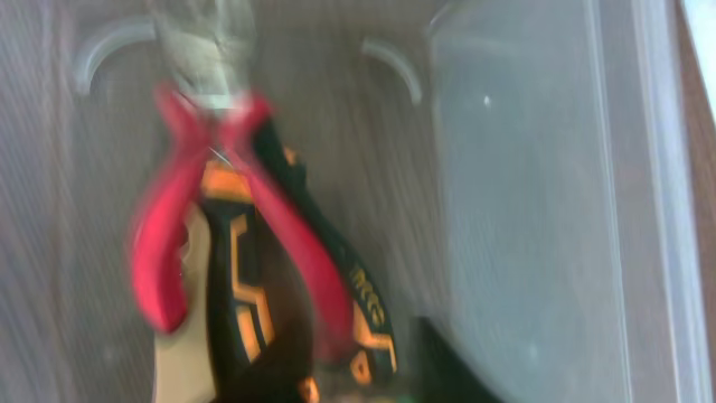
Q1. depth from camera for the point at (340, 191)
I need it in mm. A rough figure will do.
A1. 172

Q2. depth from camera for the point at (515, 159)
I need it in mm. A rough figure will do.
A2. 202

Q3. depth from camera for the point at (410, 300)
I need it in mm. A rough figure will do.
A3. 178

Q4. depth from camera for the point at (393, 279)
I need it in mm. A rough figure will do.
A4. 176

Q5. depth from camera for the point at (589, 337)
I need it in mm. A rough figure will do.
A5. 205

